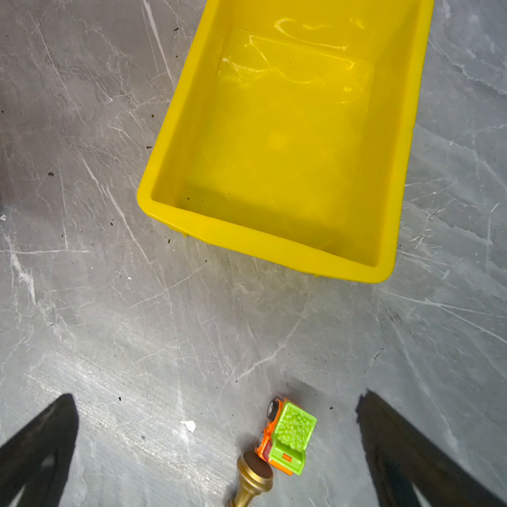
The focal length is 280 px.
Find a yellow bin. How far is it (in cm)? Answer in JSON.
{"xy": [276, 170], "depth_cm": 27.8}
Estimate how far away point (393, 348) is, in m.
0.250
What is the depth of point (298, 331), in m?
0.253
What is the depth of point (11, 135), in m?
0.291
